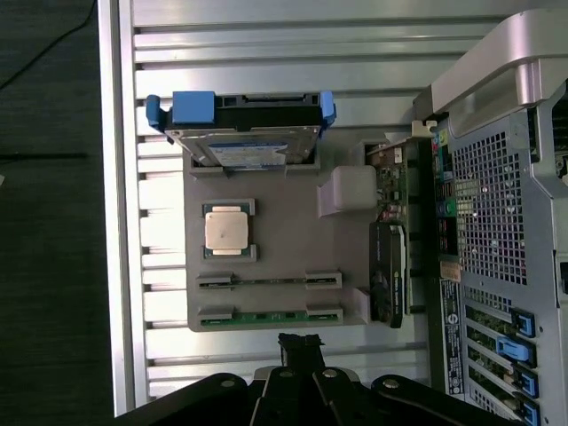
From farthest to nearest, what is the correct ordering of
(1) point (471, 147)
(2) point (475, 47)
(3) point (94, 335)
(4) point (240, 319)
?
(3) point (94, 335) > (4) point (240, 319) > (1) point (471, 147) > (2) point (475, 47)

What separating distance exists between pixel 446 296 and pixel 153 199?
1.067ft

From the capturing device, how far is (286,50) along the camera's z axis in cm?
38.5

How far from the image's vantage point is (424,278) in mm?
375

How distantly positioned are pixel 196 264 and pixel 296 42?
0.267m

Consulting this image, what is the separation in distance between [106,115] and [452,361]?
45.0 centimetres

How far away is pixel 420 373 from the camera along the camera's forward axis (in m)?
0.373

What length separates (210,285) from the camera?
344mm

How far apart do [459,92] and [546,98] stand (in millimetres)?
73

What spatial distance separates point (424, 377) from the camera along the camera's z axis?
1.225 ft

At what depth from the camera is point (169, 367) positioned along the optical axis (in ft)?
1.211

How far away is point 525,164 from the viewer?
0.765ft

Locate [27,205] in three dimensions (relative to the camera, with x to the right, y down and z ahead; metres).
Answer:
(-0.899, -0.041, 1.217)

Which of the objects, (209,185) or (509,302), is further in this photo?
(209,185)

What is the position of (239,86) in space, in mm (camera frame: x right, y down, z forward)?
(-48, -143, 381)

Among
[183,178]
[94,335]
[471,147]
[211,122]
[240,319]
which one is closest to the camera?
[211,122]

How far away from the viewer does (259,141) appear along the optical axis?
251mm

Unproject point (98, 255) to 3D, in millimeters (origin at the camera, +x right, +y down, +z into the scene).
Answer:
(-642, 133, 1210)

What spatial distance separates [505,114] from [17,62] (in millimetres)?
1573

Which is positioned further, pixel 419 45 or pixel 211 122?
pixel 419 45

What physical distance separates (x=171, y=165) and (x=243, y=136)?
6.61 inches

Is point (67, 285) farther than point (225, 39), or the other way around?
point (67, 285)

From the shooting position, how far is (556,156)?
362 mm
